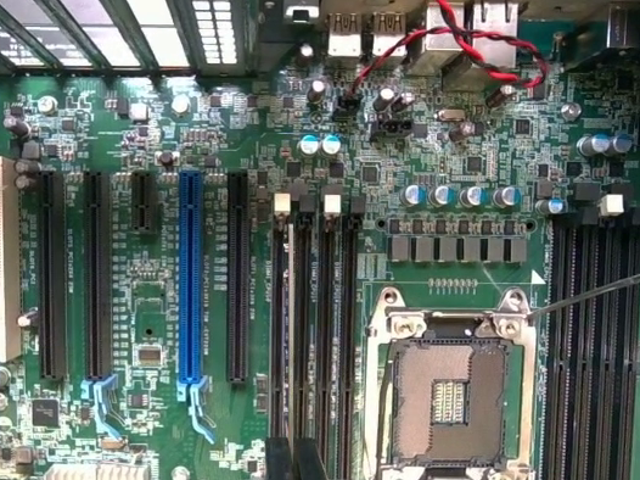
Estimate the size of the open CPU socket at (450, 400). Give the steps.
Physical span ≈ 5.9 cm
Endpoints: (449, 466), (451, 338)
Apparent span = √((451 - 449)² + (466 - 338)²) = 128 px
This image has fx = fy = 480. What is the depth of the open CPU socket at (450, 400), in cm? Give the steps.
Depth = focal length · physical span / apparent span = 480 · 5.9 / 128 = 22.1 cm
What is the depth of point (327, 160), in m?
0.212
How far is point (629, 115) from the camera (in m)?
0.211
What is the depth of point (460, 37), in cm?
10.9
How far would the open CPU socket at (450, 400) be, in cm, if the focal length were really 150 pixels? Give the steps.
Depth = focal length · physical span / apparent span = 150 · 5.9 / 128 = 6.9 cm
